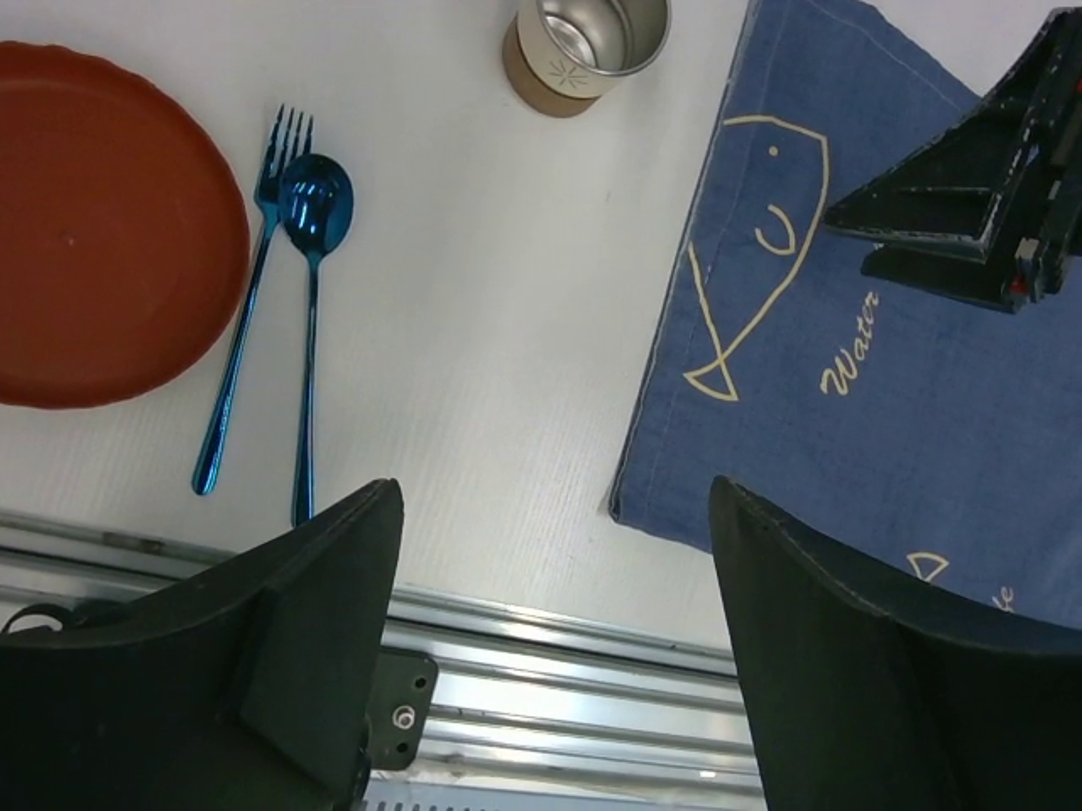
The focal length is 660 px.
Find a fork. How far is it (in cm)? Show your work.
Pixel: (279, 152)
Endpoints: (193, 485), (299, 111)
Size in pixels = √((299 − 193)² + (485 − 111)²) = 389 px
Physical size ≈ 21.5 cm
Depth = focal length × physical size / size in pixels = 660 × 21.5 / 389 = 36.5 cm
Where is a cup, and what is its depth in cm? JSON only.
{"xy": [572, 68], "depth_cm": 34.5}
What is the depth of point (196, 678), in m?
0.066
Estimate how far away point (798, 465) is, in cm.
49.1
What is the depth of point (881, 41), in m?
0.493
